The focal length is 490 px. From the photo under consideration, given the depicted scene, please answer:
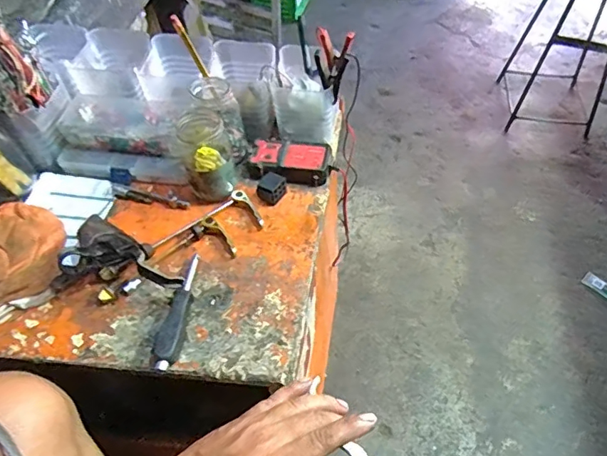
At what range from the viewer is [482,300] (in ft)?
3.538

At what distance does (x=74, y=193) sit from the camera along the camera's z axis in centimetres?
70.6

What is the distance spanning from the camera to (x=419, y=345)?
101.8 cm

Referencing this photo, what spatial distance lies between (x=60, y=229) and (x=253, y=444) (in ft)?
1.367

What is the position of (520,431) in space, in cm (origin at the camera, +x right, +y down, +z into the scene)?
(42.6, 39.8, 88.5)

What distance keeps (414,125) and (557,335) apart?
750 millimetres

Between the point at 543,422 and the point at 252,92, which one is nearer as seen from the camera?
the point at 252,92

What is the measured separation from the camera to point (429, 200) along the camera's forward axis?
1.292 meters

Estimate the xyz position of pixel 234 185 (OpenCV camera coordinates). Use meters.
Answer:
(-0.086, -0.054, 0.674)

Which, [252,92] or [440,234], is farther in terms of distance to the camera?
[440,234]

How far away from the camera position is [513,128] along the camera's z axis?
146.9cm

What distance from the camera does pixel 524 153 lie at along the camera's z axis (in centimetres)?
137.8

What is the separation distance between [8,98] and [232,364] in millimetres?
407

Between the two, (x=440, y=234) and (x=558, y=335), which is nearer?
(x=558, y=335)

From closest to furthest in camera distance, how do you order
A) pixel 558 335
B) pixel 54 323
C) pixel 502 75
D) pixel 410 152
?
1. pixel 54 323
2. pixel 558 335
3. pixel 410 152
4. pixel 502 75

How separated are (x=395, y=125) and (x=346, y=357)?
0.764m

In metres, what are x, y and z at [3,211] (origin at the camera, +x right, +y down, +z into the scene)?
(-0.357, -0.016, 0.660)

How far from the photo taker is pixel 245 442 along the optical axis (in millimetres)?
380

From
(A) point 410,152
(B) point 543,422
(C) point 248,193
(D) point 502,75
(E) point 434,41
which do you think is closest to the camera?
(C) point 248,193

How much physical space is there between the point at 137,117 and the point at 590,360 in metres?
0.981

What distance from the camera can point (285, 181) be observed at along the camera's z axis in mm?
670

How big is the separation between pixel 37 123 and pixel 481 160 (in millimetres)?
1078

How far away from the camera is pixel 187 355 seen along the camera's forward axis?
53.0cm
